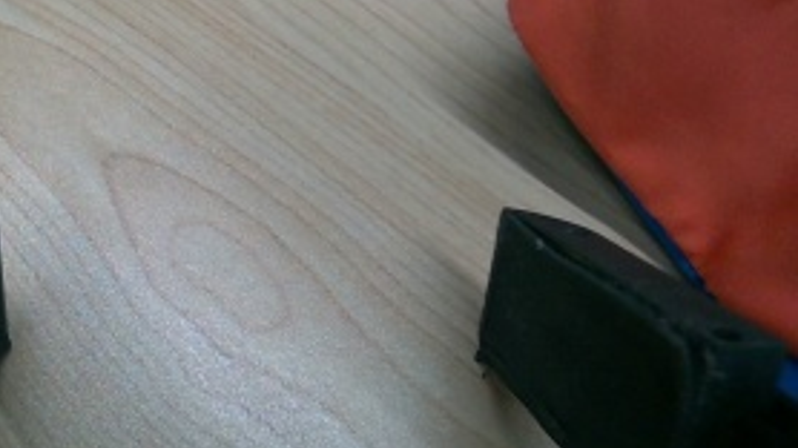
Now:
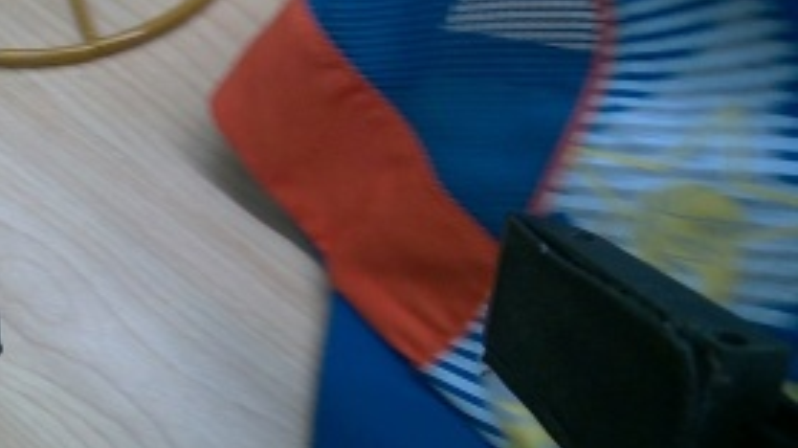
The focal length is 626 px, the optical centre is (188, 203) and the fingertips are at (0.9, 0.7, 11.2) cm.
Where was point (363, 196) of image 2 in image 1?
[789, 166]
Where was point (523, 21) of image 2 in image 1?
out of view
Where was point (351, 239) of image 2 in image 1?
[756, 236]
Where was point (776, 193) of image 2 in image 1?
out of view
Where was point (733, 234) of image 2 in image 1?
out of view
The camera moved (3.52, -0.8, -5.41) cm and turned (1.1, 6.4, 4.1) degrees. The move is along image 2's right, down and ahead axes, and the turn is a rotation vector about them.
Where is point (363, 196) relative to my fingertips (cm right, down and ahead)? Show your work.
In image 1: (789, 166)
Lens distortion: small
With the camera's turn undone = (789, 166) rotated by (-1.1, -6.4, -4.1) degrees = (663, 144)
Disparity in x = 663 - 363 = 300 px
Pixels from centre = 663 - 188 = 475 px
Depth = (focal length * move right - pixels from centre * move ahead) / disparity = (626 * 3.52 - 475 * (-5.41)) / 300 = (2203.52 - (-2569.75)) / 300 = 4773.27 / 300 = 15.9 cm
Right of the camera = (x - centre x) * depth / focal length = (363 - 188) * 15.9 / 626 = 4.4 cm
Down from the camera = (y - centre y) * depth / focal length = (196 - 203) * 15.9 / 626 = -0.2 cm
Offset = (right, down, depth) - fingertips = (4.4, -0.2, 15.9) - (0.9, 0.7, 11.2) = (3.5, -0.9, 4.7) cm
Is that point where the fingertips would close? no
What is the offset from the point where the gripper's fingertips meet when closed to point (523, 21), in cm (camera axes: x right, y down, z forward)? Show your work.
In image 1: out of view, so can't triangulate
Estimated depth ~ 12.4 cm
Right of the camera = (x - centre x) * depth / focal length = (523 - 188) * 12.4 / 626 = 6.6 cm
Down from the camera = (y - centre y) * depth / focal length = (21 - 203) * 12.4 / 626 = -3.6 cm
Offset = (right, down, depth) - fingertips = (6.6, -3.6, 12.4) - (0.9, 0.7, 11.2) = (5.7, -4.3, 1.2) cm
Is that point where the fingertips would close? no
